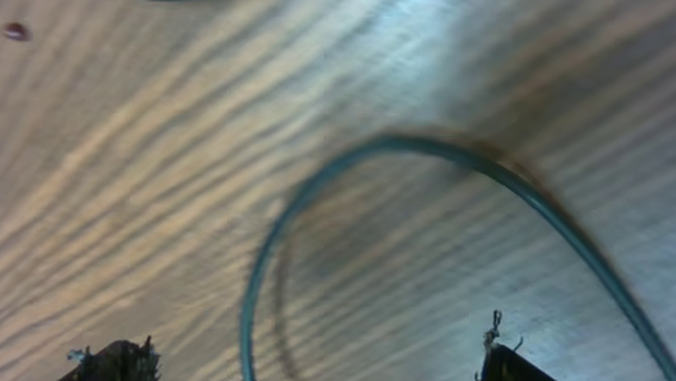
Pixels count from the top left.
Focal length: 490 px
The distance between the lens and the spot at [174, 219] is 0.163 meters.
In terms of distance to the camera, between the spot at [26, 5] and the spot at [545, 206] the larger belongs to the spot at [26, 5].
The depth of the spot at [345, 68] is 0.131 meters.
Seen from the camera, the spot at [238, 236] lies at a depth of 0.158 meters.
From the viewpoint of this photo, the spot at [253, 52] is 0.137 meters away.
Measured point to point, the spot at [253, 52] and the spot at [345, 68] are 0.027 meters apart.
